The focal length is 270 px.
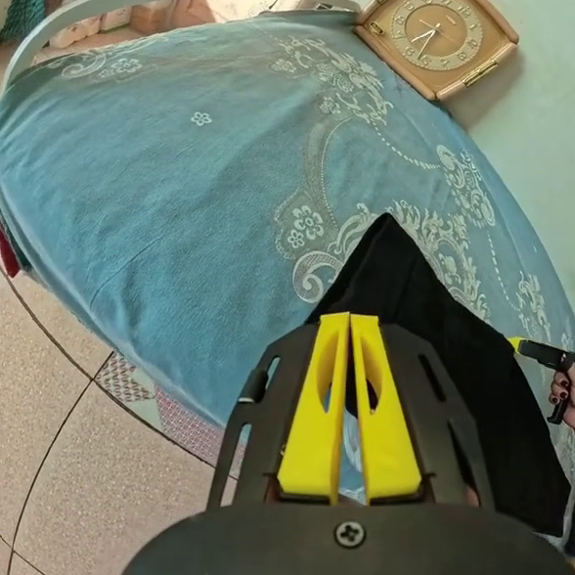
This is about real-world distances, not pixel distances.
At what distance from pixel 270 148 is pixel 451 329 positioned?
0.374m

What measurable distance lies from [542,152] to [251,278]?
3.817 feet

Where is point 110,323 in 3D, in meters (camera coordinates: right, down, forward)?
(-0.183, 0.029, 0.253)

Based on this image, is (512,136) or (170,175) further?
(512,136)

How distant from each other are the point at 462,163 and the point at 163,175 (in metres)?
0.823

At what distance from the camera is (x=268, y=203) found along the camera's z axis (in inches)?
13.21

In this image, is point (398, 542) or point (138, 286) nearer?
point (398, 542)

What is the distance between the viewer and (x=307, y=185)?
14.80 inches

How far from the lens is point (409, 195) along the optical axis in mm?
491

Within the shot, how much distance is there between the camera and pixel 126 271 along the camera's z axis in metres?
0.251

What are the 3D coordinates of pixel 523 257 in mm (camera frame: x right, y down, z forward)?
(791, -135, 707)

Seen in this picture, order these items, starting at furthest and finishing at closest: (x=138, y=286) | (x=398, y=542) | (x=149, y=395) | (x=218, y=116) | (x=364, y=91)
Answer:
(x=149, y=395), (x=364, y=91), (x=218, y=116), (x=138, y=286), (x=398, y=542)

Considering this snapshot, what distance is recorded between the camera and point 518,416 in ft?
1.307

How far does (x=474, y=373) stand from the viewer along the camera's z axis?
0.359 meters

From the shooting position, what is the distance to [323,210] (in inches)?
14.65

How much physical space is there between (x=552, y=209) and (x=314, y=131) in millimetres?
1078

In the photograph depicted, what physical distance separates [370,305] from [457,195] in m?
0.526

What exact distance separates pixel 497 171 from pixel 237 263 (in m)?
1.131

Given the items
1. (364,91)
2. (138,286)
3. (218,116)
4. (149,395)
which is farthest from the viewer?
(149,395)

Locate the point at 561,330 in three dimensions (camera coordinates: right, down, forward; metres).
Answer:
(1.113, 0.136, 0.737)

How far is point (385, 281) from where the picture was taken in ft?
1.045

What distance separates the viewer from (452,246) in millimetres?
504

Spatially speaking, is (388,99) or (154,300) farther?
(388,99)
